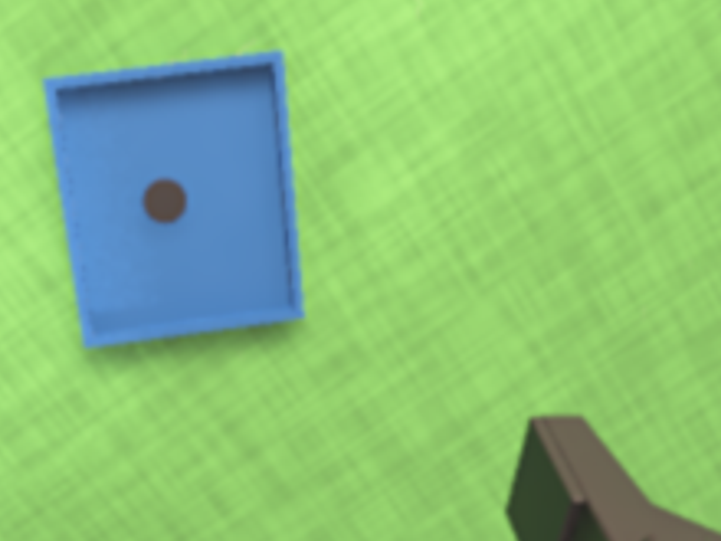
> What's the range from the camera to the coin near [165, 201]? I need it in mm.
392
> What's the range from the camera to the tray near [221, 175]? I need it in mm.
399
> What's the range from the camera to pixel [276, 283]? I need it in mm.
414
